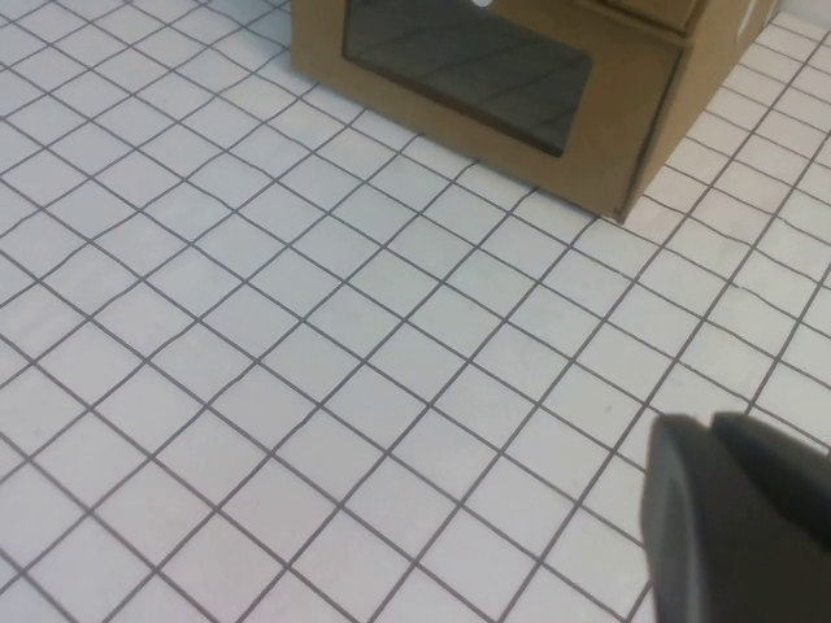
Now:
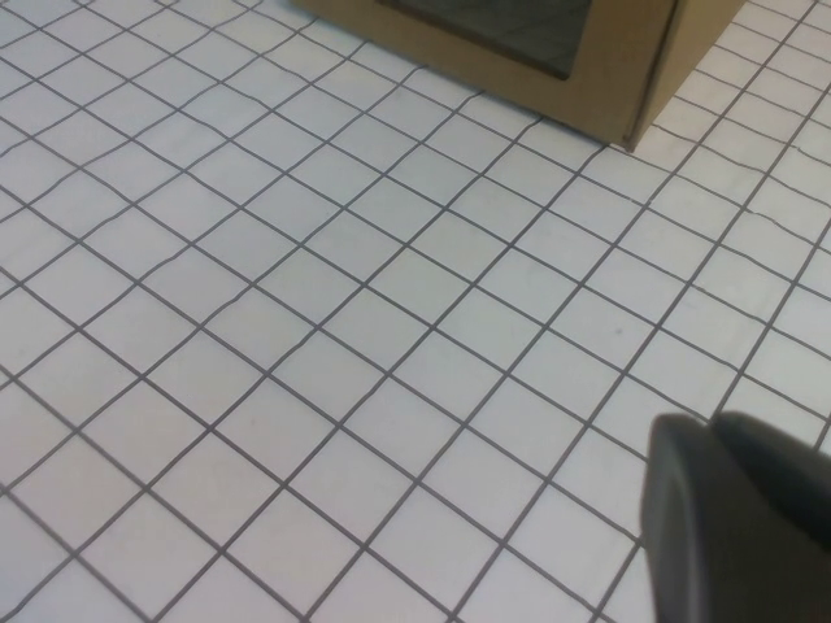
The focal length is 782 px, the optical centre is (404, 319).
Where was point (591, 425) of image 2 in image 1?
[581, 504]
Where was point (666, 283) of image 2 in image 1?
[654, 359]
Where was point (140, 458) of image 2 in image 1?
[150, 540]
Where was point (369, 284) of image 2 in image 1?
[369, 361]
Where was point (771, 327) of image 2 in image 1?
[754, 405]
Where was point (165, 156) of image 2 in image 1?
[173, 228]
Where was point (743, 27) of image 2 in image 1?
[733, 92]
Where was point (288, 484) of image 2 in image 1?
[292, 566]
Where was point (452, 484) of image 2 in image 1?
[449, 566]
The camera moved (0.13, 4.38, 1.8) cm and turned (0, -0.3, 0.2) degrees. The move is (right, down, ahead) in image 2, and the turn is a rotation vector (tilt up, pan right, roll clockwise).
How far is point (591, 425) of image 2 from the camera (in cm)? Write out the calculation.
Same point in image 1: (581, 504)
Lens distortion: small
With the camera's turn undone = (581, 504) rotated by (0, 0.3, -0.2) degrees = (586, 504)
Disparity in y = 504 - 425 = 79 px
Pixels from centre = 504 - 319 = 185 px
Depth = (focal length * move down - pixels from centre * move ahead) / disparity = (782 * 4.38 - 185 * 1.8) / 79 = (3425.16 - 333) / 79 = 3092.16 / 79 = 39.1 cm
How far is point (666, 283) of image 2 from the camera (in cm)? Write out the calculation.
Same point in image 1: (654, 359)
Lens distortion: small
With the camera's turn undone = (654, 359) rotated by (0, 0.3, -0.2) degrees = (659, 358)
Disparity in y = 358 - 283 = 75 px
Pixels from centre = 358 - 319 = 39 px
Depth = (focal length * move down - pixels from centre * move ahead) / disparity = (782 * 4.38 - 39 * 1.8) / 75 = (3425.16 - 70.2) / 75 = 3354.96 / 75 = 44.7 cm
